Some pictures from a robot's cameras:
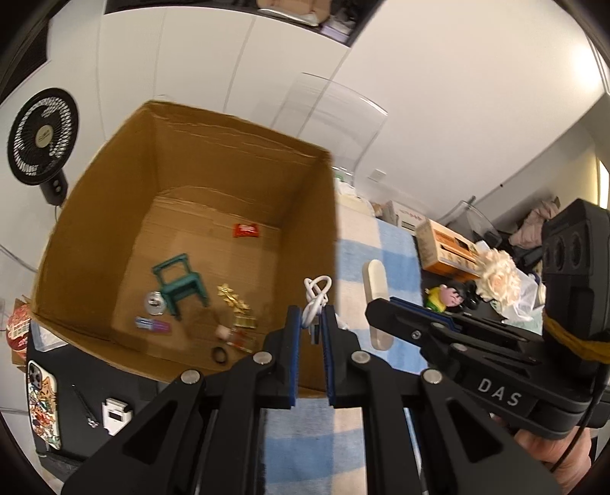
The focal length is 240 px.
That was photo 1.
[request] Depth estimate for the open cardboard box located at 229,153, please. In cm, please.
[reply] Maybe 30.8 centimetres.
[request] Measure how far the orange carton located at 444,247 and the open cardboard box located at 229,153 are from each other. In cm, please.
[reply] Best guess: 60.4 centimetres.
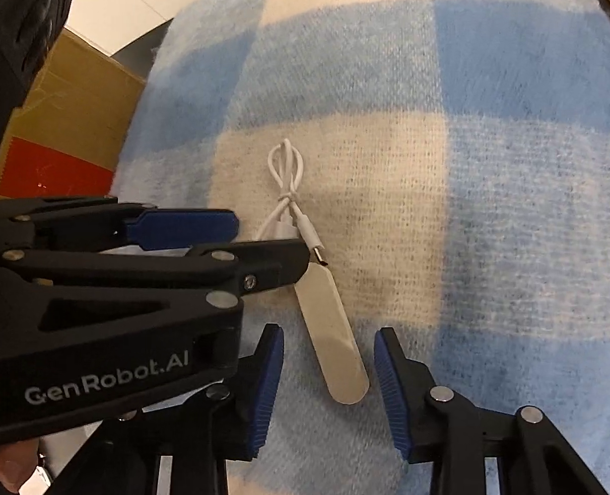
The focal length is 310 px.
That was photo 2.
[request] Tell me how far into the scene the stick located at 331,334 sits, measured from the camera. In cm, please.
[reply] That's 12.6 centimetres.
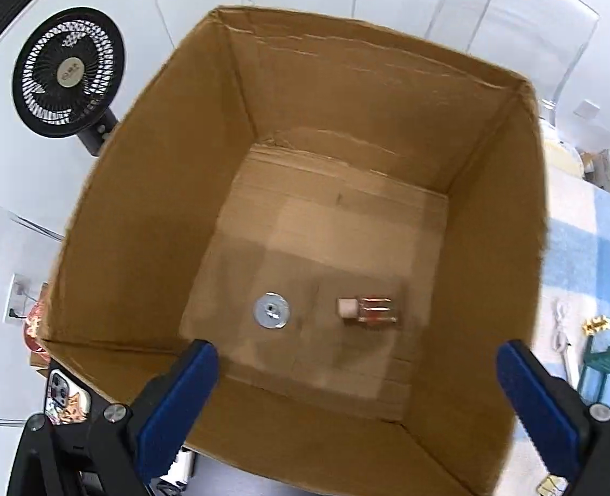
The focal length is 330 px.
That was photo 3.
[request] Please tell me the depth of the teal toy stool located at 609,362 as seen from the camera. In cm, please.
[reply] Maybe 26.0 centimetres.
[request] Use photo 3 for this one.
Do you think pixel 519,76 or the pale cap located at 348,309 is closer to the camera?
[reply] It's pixel 519,76.
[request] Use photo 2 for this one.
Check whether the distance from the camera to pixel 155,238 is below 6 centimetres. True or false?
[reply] False.
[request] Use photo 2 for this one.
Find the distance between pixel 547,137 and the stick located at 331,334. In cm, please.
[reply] They're about 13.7 centimetres apart.
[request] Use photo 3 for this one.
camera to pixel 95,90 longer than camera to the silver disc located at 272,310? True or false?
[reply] True.
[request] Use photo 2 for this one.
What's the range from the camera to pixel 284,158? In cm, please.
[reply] About 15.9 centimetres from the camera.
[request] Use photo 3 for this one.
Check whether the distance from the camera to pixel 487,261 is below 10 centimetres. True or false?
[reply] False.
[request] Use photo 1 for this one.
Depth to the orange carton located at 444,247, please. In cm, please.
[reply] Somewhere near 60.2 centimetres.
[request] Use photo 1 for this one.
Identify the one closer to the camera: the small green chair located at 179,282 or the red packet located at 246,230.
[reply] The small green chair is closest.
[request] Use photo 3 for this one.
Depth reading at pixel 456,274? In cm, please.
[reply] It's 28.1 centimetres away.
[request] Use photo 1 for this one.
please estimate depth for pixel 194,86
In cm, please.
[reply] The depth is 82.0 centimetres.
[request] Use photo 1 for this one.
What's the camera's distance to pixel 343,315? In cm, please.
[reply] That's 44.6 centimetres.
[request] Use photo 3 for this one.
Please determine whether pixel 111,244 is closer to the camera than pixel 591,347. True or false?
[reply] True.
